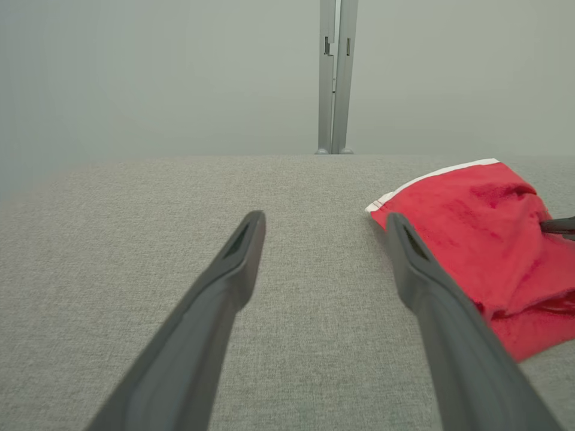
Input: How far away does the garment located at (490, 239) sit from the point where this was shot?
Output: roughly 21.0 cm
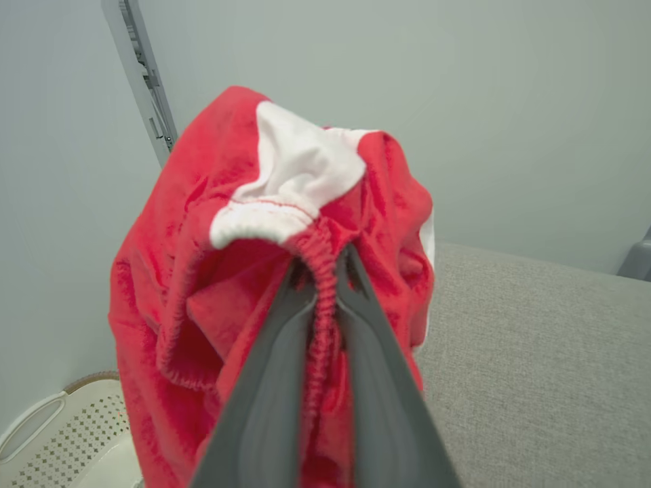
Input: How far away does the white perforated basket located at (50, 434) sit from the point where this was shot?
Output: roughly 48.9 cm
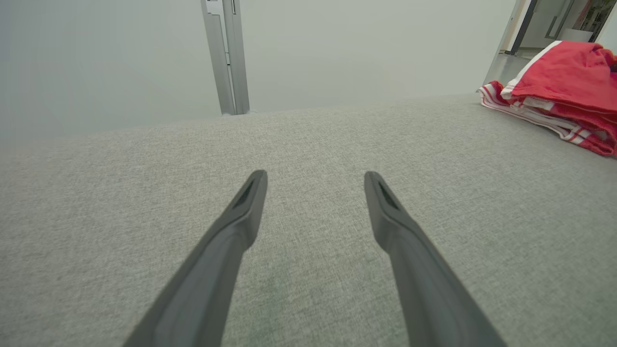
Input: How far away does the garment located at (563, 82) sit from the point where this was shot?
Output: roughly 28.5 cm
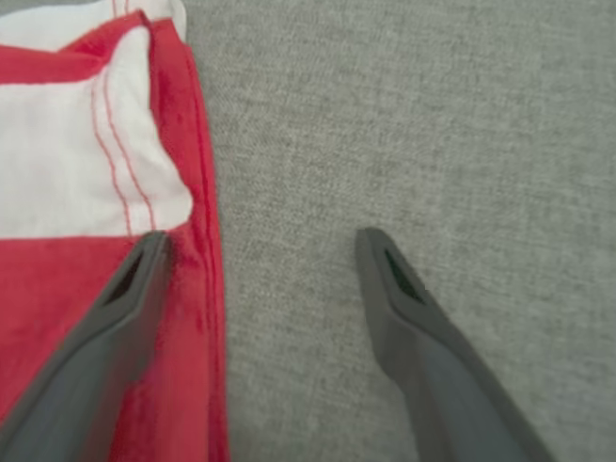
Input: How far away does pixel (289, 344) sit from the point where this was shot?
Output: roughly 9.8 cm
